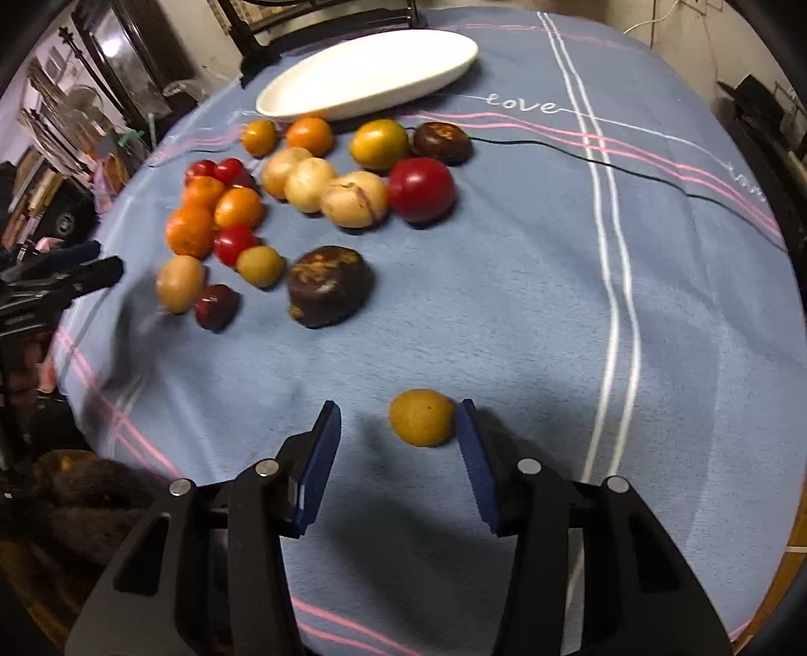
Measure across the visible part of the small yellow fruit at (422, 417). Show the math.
Physical size ~ 2.4 cm
Edges: (422, 388), (422, 447)
Size in the image = 447 - 388 = 59 px
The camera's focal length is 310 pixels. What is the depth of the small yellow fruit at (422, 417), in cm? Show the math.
Depth = focal length * physical size / size in the image = 310 * 2.4 / 59 = 12.6 cm
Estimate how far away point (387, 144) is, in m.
0.180
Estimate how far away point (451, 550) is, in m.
0.109
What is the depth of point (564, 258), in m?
0.147
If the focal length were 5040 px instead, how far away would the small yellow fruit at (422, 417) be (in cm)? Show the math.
Depth = focal length * physical size / size in the image = 5040 * 2.4 / 59 = 205.0 cm
